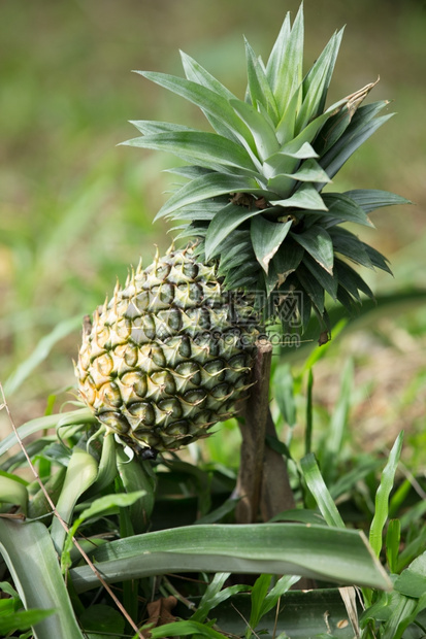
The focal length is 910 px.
<question>How far back from the lens is the brown woody stalk at (257, 455) (m)? Leave out the unit.</question>
<answer>0.671</answer>
<question>What is the distance between the long green leaf at (240, 555) and the pineapple at (233, 242), measured point to point (m)? Leave out the unit.</question>
<answer>0.211</answer>
<question>Order pixel (230, 147) and the long green leaf at (240, 555) by distance to the camera: which is closest?</question>
<answer>long green leaf at (240, 555)</answer>
<question>distance from camera to the pineapple leaf at (199, 148) (m)? Leave out the unit.</question>
<answer>0.613</answer>
<question>Report the depth value at the pineapple at (233, 242). Answer in m. Leave out the unit.</question>
<answer>0.624</answer>
<question>Is pixel (267, 144) out past 0.3 m from the camera? (Y/N)</question>
<answer>Y</answer>
